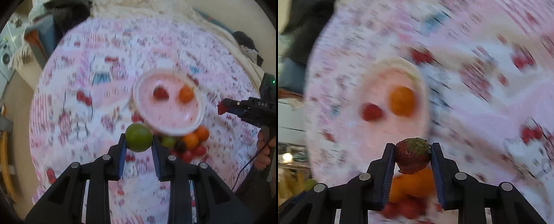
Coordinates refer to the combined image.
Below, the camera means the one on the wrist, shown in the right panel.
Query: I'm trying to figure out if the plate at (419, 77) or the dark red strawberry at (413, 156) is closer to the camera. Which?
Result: the dark red strawberry
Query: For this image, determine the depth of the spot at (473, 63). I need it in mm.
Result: 167 mm
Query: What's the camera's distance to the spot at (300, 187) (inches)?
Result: 49.7 in
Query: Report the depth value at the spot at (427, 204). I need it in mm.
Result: 175 mm
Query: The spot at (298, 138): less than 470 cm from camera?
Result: yep
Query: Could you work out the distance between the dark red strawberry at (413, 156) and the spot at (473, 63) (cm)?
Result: 12.7 cm
